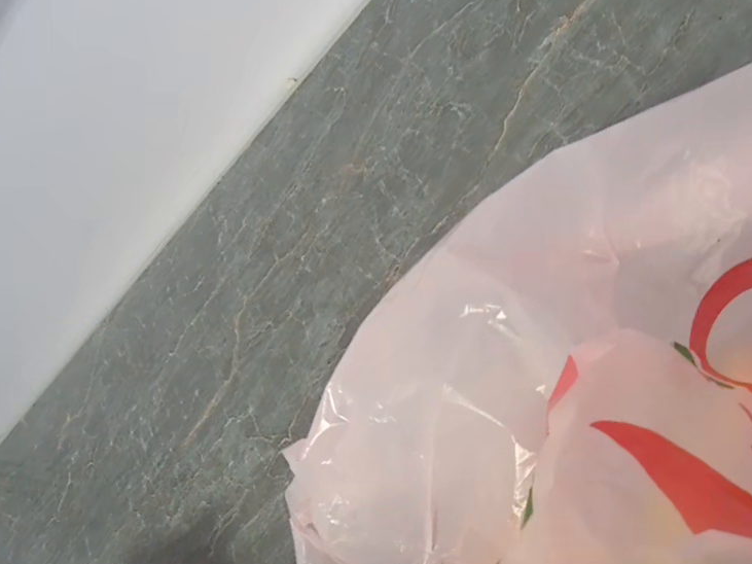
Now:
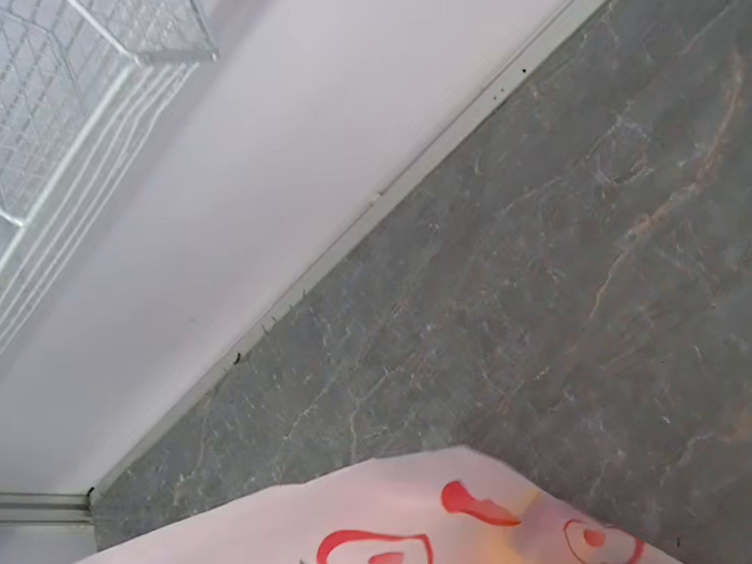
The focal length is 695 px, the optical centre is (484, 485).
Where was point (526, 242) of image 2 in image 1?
[433, 81]
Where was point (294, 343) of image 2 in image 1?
[193, 248]
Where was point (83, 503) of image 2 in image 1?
out of view
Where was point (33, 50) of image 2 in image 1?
out of view
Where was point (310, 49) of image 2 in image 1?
out of view
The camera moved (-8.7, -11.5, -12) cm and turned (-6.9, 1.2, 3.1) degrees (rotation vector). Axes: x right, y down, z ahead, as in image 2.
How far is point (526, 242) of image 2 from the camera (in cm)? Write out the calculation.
Same point in image 1: (433, 81)
Lens distortion: small, but non-square pixels can throw off triangulation
Estimated depth ≈ 52.5 cm
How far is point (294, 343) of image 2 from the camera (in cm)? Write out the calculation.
Same point in image 1: (193, 248)
Lens distortion: small, but non-square pixels can throw off triangulation
Estimated depth ≈ 68.3 cm
